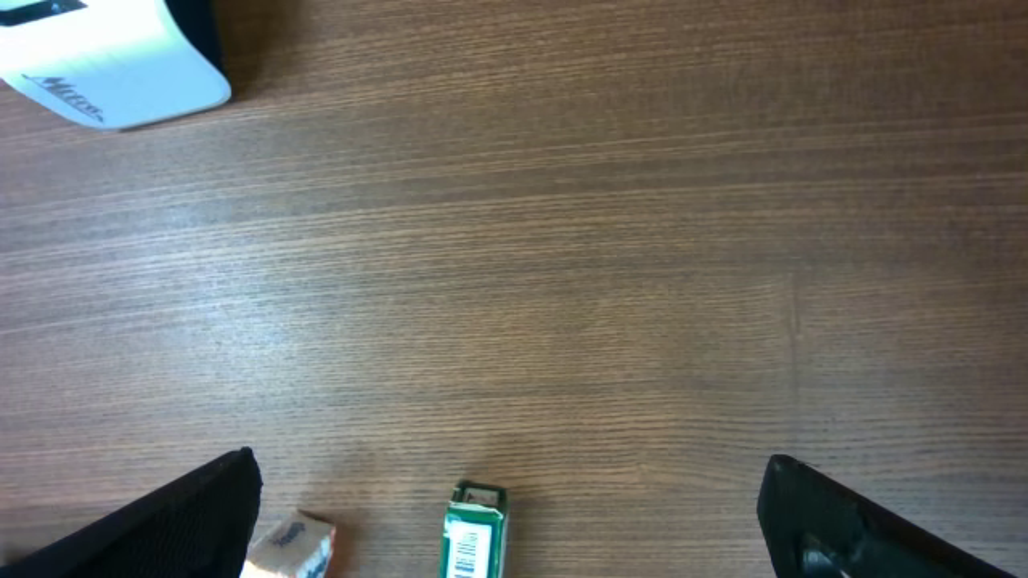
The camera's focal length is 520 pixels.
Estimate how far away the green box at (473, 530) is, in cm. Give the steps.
Real span ~ 2.8 cm
Opposite edges: (443, 528), (505, 534)
Span in pixels = sqrt((505 - 443)**2 + (534 - 528)**2) = 62 px
Distance from the camera = focal length * real span / span in pixels = 520 * 2.8 / 62 = 23.5 cm
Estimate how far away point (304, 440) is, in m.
0.268
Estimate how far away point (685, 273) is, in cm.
25.4
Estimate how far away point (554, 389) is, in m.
0.258
